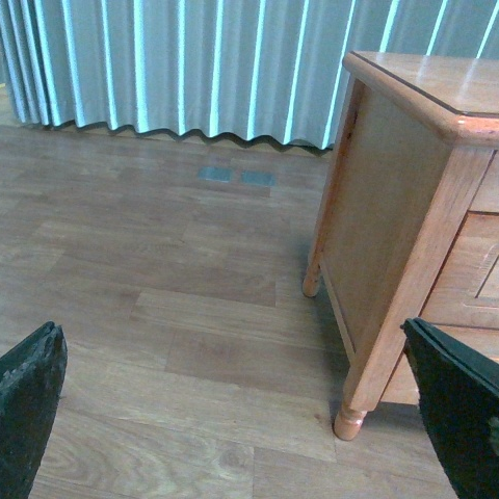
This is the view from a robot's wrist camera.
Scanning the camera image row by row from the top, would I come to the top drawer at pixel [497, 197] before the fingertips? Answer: yes
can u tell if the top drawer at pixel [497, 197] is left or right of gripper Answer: right
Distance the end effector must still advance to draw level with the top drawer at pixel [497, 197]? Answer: around 30.5cm
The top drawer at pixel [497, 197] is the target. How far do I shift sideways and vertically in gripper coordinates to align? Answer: 29.9cm to the right and 8.8cm down
